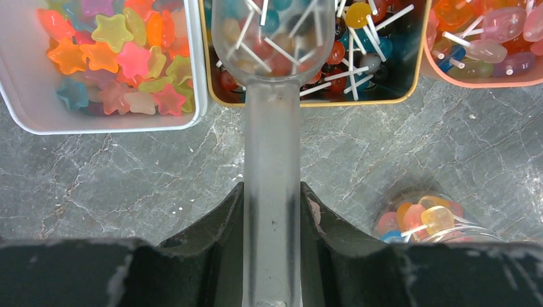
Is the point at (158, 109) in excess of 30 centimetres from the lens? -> nope
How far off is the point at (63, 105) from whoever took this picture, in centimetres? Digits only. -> 17.2
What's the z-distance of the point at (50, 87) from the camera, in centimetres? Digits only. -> 16.6
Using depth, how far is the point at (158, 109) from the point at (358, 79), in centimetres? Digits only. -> 13.1
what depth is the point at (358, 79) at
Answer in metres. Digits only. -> 0.179
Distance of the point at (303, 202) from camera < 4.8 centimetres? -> nope
